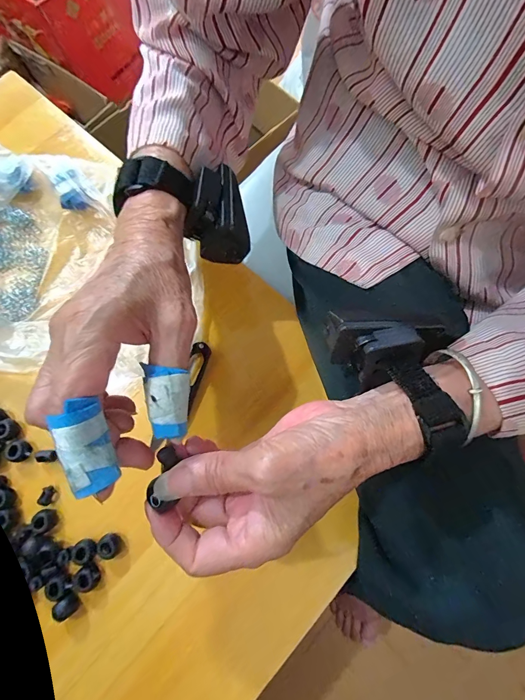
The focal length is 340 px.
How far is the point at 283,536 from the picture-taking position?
165mm

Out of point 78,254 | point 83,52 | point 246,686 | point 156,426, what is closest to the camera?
point 156,426

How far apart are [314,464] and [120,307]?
0.12m

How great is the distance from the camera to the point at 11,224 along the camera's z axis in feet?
1.08

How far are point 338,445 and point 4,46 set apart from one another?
105.2cm

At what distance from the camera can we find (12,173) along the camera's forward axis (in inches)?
12.52

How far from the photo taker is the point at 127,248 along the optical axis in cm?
18.8

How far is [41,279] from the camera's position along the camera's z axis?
0.32 meters

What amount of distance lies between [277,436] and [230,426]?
12.3cm

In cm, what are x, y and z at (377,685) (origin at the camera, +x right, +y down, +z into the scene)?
(24.0, 70.2, 71.6)

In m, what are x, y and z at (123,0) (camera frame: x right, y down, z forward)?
(-0.288, -0.724, 0.708)

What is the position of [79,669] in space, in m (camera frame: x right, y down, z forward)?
(-0.134, 0.235, 0.251)

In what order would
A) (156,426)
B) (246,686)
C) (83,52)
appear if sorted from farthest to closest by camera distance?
(83,52) → (246,686) → (156,426)

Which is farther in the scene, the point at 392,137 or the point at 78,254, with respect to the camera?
the point at 78,254

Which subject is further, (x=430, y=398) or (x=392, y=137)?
(x=392, y=137)

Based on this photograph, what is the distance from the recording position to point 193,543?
0.18m

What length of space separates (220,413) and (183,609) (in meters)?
0.15

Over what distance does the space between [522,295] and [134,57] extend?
38.94 inches

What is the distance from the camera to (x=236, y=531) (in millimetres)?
176

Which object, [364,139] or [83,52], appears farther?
[83,52]

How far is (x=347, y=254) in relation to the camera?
278 mm

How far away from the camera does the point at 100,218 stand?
33.3cm

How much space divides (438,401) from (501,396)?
35 mm
